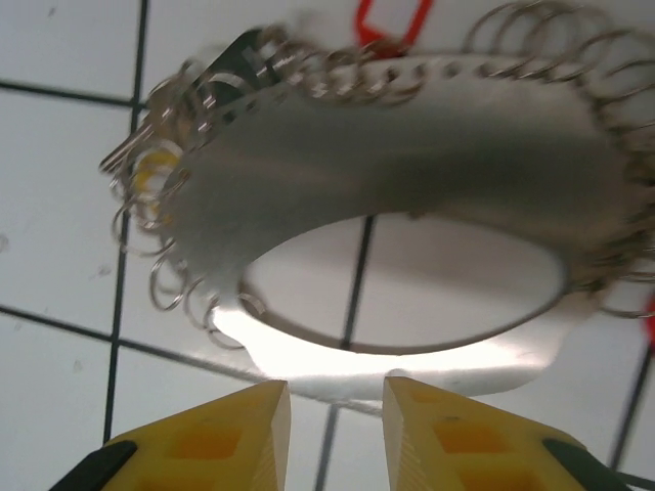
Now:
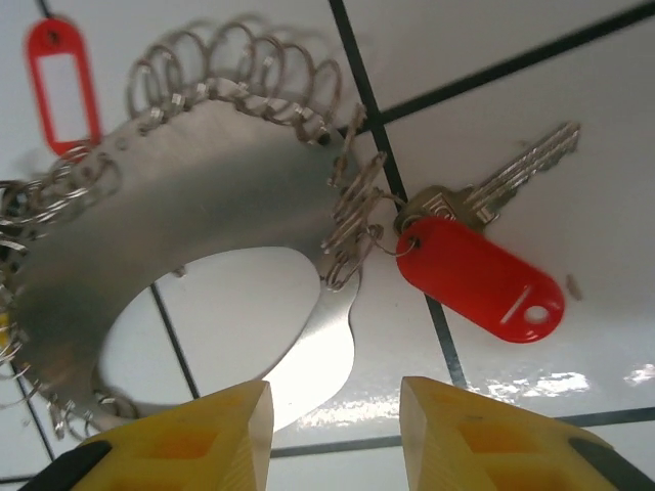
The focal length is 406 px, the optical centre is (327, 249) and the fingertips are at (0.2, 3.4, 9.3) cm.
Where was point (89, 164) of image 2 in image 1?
[401, 68]
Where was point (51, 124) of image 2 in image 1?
[370, 3]
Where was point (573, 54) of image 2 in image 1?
out of view
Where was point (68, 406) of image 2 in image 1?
[196, 283]
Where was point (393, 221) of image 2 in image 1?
out of view
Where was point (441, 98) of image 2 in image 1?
out of view
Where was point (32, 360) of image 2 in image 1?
[178, 216]
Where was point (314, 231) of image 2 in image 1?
[587, 251]
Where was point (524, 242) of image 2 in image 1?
out of view
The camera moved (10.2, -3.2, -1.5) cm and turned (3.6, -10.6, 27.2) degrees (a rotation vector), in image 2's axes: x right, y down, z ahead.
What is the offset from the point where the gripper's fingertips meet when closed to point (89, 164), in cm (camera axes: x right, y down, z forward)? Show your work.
Match in image 1: (401, 68)
Lens distortion: small
Corrected for the turn = (401, 68) rotated by (-3.6, 10.6, -27.2) degrees = (388, 61)
Shift in x = 388 - 89 = 299 px
Pixels from centre = 388 - 327 = 61 px
Depth = (focal length * move right - pixels from centre * move ahead) / shift = (406 * 10.2 - 61 * (-1.5)) / 299 = (4141.2 - (-91.5)) / 299 = 4232.7 / 299 = 14.2 cm
Right of the camera = (x - centre x) * depth / focal length = (89 - 327) * 14.2 / 406 = -8.3 cm
Down from the camera = (y - centre y) * depth / focal length = (164 - 249) * 14.2 / 406 = -3.0 cm
From the fingertips = (right, down, depth) - fingertips = (-8.3, -3.0, 14.2) - (0.2, 3.4, 9.3) = (-8.5, -6.4, 4.9) cm
Between the fingers? no
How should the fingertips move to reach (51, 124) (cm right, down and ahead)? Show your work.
Match in image 1: (370, 3)
Lens distortion: small
Corrected for the turn = (370, 3) rotated by (-3.6, 10.6, -27.2) degrees = (332, 24)
Shift in x = 332 - 51 = 281 px
Pixels from centre = 332 - 327 = 5 px
Depth = (focal length * move right - pixels from centre * move ahead) / shift = (406 * 10.2 - 5 * (-1.5)) / 281 = (4141.2 - (-7.5)) / 281 = 4148.7 / 281 = 14.8 cm
Right of the camera = (x - centre x) * depth / focal length = (51 - 327) * 14.8 / 406 = -10.1 cm
Down from the camera = (y - centre y) * depth / focal length = (124 - 249) * 14.8 / 406 = -4.6 cm
From the fingertips = (right, down, depth) - fingertips = (-10.1, -4.6, 14.8) - (0.2, 3.4, 9.3) = (-10.3, -8.0, 5.5) cm
Between the fingers? no
